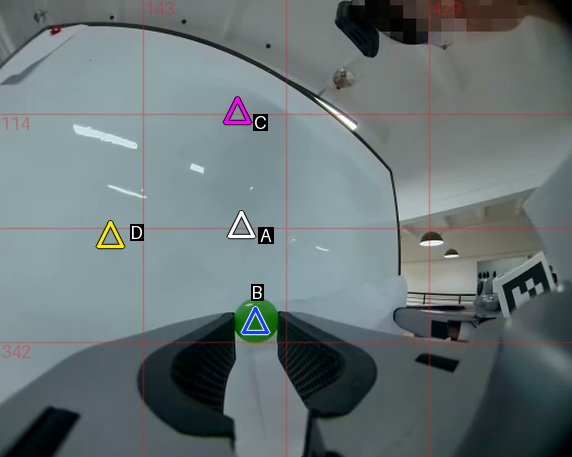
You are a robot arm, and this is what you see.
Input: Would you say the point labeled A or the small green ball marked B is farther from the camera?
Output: the point labeled A
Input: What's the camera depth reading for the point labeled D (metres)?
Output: 0.108 m
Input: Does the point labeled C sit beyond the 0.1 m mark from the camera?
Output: yes
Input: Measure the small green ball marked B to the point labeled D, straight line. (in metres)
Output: 0.161 m
